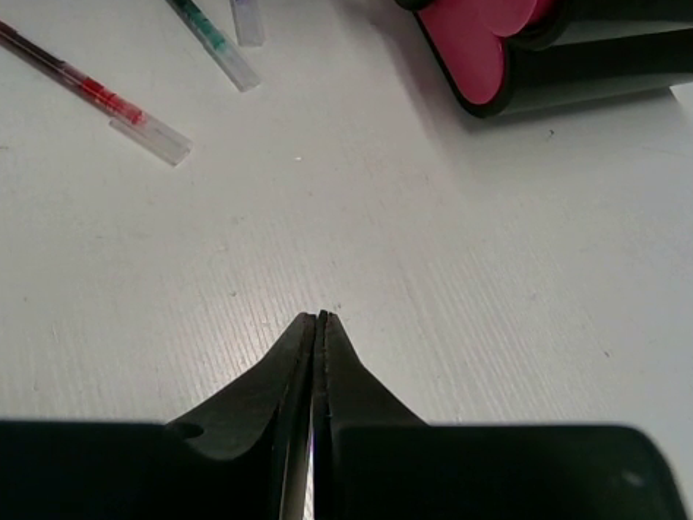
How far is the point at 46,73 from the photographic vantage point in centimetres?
30.9

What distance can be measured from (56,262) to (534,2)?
0.263 m

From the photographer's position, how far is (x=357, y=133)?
1.134 feet

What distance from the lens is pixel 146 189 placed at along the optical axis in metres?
0.297

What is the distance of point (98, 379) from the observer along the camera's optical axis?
0.831ft

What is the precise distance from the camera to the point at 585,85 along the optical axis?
1.153ft

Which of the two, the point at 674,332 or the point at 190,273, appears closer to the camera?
the point at 190,273

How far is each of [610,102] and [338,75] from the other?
0.204 meters

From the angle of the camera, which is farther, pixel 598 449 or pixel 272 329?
pixel 272 329

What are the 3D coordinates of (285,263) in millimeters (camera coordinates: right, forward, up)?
(-32, 299, -2)

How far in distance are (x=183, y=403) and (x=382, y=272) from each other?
0.122 meters

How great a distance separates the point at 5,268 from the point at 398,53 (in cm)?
26.7

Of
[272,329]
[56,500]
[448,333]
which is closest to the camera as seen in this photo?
[56,500]

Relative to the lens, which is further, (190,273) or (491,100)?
(491,100)

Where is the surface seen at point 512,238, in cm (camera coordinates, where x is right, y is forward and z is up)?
(9.9, 34.3, 1.3)

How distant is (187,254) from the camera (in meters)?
0.288

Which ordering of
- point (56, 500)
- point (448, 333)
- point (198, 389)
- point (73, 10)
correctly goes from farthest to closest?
point (73, 10)
point (448, 333)
point (198, 389)
point (56, 500)

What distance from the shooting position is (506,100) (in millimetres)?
334

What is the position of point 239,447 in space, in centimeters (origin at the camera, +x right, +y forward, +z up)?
(-1.2, 6.4, -2.1)

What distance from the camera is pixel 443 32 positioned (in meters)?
0.367

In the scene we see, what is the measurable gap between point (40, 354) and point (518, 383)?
0.235m

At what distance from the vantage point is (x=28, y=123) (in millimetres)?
295

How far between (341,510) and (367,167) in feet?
1.031
